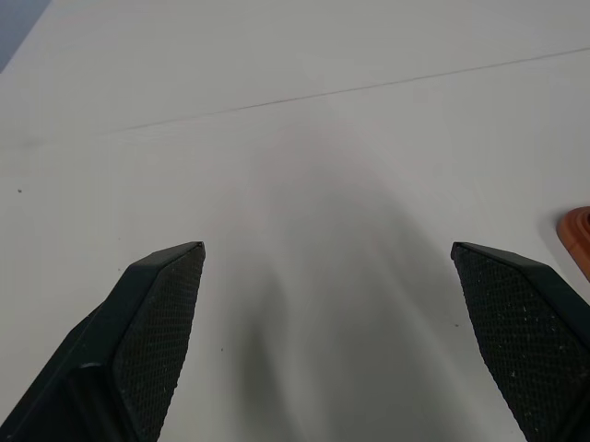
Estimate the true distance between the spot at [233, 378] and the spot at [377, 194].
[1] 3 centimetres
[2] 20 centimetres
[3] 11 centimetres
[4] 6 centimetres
[3]
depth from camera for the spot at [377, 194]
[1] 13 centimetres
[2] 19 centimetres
[2]
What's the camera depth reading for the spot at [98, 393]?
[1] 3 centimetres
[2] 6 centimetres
[2]
